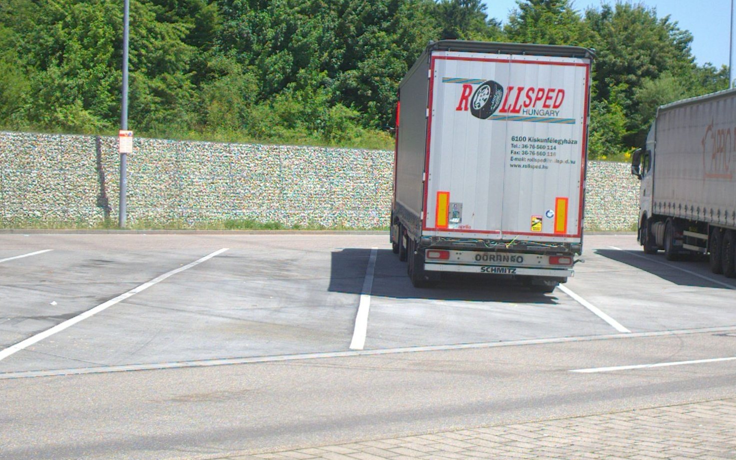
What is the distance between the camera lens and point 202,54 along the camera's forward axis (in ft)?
179

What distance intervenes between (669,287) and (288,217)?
73.7ft

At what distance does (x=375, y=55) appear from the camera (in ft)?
198

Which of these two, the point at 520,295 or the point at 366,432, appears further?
the point at 520,295

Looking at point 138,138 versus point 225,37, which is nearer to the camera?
point 138,138

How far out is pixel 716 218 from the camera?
127ft

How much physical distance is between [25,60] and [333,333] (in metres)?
30.2

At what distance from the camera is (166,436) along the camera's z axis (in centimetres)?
1122

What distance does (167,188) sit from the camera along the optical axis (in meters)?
49.7

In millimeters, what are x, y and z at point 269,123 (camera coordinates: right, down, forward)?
(-3218, -3439, 55755)

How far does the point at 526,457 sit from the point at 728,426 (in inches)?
85.0

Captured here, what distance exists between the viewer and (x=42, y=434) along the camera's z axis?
37.0 ft

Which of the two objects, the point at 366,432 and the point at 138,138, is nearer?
the point at 366,432

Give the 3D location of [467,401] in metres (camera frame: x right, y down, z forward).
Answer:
(0.80, 1.36, 13.66)

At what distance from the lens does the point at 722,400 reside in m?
13.7

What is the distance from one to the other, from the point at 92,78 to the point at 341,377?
119 feet

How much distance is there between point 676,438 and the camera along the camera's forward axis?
1062cm

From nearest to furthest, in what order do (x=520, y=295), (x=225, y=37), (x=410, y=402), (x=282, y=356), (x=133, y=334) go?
(x=410, y=402)
(x=282, y=356)
(x=133, y=334)
(x=520, y=295)
(x=225, y=37)

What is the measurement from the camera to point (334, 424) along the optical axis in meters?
11.9

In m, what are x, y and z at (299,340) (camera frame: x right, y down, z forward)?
(-0.80, 1.27, 19.82)

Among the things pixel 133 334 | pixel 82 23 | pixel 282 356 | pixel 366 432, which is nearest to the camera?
pixel 366 432

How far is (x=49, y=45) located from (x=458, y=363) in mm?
36951

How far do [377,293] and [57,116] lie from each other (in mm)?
25059
